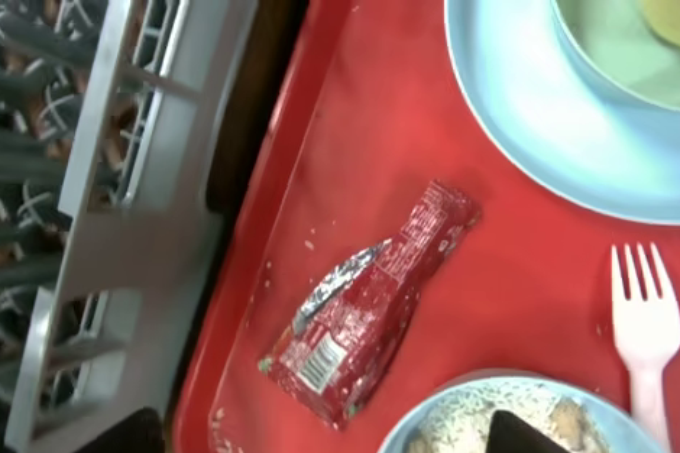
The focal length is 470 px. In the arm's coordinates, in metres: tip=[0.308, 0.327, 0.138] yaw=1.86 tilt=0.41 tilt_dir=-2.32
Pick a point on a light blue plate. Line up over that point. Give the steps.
Light blue plate: pixel (648, 164)
Spot straight below the gripper: (385, 314)
Gap right in the picture ≈ 0.110 m
Gap up in the picture ≈ 0.067 m
Picture right, in the arm's axes = (cos(yaw), sin(yaw)) = (cos(1.86), sin(1.86)) = (-0.285, 0.958)
Picture up, in the arm's axes = (-sin(yaw), cos(yaw)) = (-0.958, -0.285)
Move = gap right · picture right + gap up · picture up = 0.110 · (-0.285, 0.958) + 0.067 · (-0.958, -0.285) = (-0.096, 0.086) m
Target = tip + move = (0.308, 0.327) + (-0.096, 0.086) = (0.212, 0.413) m
Length of the move = √((-0.096)² + 0.086²) = 0.129 m
Lined up to begin with (within 0.02 m)? 0.129 ≥ 0.02, so no
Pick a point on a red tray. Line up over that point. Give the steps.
Red tray: pixel (375, 130)
Spot straight below the gripper: (385, 314)
Gap right in the picture ≈ -0.008 m
Gap up in the picture ≈ 0.087 m
Picture right, in the arm's axes = (cos(yaw), sin(yaw)) = (cos(1.86), sin(1.86)) = (-0.285, 0.958)
Picture up, in the arm's axes = (-sin(yaw), cos(yaw)) = (-0.958, -0.285)
Move = gap right · picture right + gap up · picture up = -0.008 · (-0.285, 0.958) + 0.087 · (-0.958, -0.285) = (-0.081, -0.032) m
Target = tip + move = (0.308, 0.327) + (-0.081, -0.032) = (0.227, 0.295) m
Length of the move = √((-0.081)² + (-0.032)²) = 0.087 m
Lined up to begin with (within 0.02 m)? 0.087 ≥ 0.02, so no
